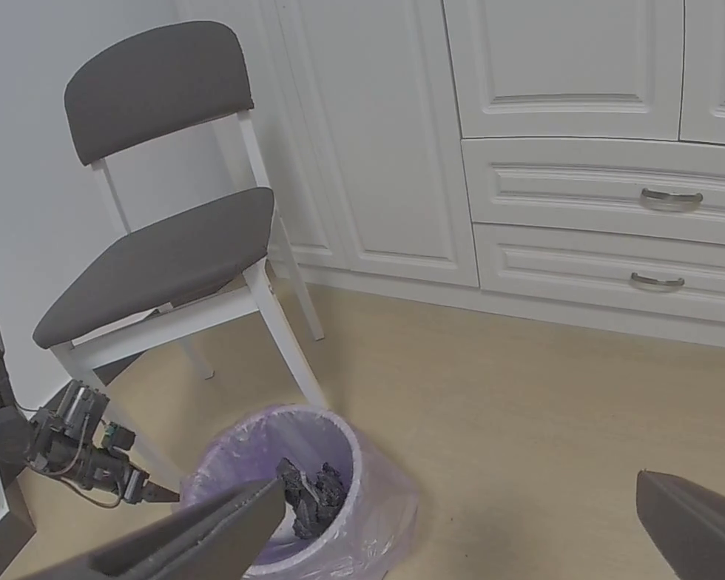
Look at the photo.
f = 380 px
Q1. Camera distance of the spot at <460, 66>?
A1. 0.623 metres.

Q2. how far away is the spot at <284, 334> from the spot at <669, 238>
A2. 0.688 metres.

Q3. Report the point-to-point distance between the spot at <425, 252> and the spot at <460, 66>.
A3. 0.447 metres.

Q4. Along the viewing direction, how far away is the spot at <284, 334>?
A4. 0.580 metres.

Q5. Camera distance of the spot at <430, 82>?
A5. 0.674 metres.

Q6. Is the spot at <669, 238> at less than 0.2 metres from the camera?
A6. No.

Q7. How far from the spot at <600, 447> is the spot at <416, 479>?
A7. 0.331 metres.

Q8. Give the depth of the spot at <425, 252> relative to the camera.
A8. 0.937 metres.

